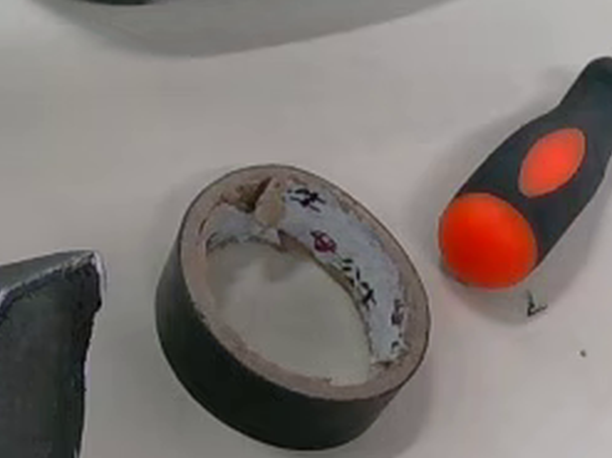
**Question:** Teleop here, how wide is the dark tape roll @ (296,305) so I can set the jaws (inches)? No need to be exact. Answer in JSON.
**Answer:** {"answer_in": 2}

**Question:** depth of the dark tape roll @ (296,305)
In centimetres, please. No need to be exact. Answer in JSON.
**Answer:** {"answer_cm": 20}

